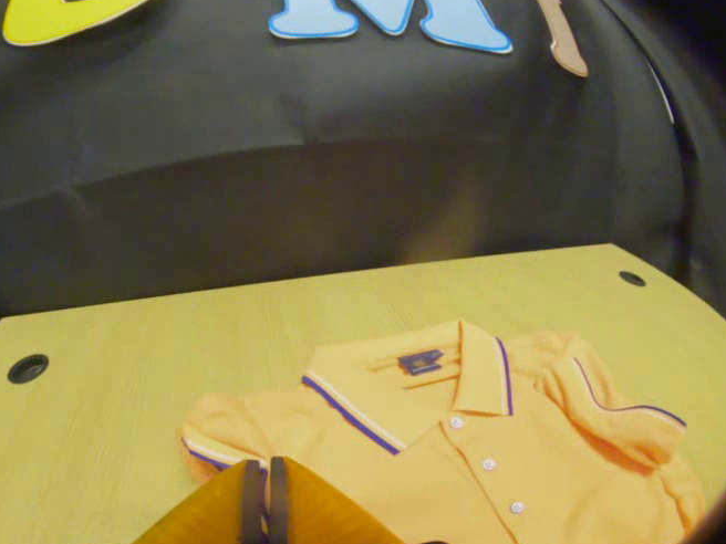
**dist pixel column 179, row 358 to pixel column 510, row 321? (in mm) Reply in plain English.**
They're about 338 mm apart.

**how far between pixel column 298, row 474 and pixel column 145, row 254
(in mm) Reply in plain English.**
roughly 412 mm

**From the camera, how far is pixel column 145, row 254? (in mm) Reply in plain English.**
Pixel column 145, row 254 sits about 406 mm away.

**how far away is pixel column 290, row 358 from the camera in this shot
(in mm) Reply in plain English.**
That's 293 mm.

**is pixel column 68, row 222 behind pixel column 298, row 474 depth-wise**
yep

